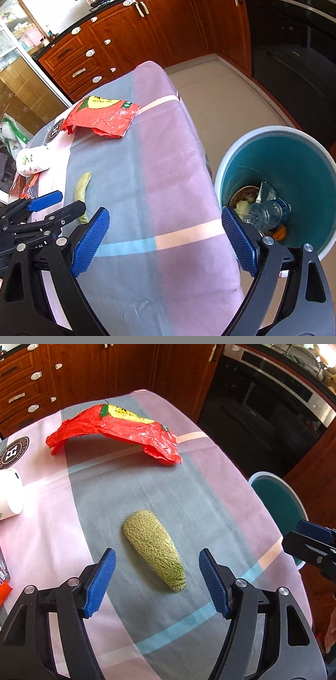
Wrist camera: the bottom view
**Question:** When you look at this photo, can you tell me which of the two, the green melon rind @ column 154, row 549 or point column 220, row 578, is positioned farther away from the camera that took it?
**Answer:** green melon rind @ column 154, row 549

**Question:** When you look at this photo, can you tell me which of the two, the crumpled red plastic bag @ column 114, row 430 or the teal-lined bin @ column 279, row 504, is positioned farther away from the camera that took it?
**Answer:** teal-lined bin

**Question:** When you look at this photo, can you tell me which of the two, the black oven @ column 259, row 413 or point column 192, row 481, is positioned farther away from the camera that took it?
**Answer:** black oven @ column 259, row 413

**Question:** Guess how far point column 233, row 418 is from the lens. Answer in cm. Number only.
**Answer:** 66.0

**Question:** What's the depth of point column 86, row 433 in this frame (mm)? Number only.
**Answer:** 134

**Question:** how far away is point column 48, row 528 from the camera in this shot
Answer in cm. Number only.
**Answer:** 12.9

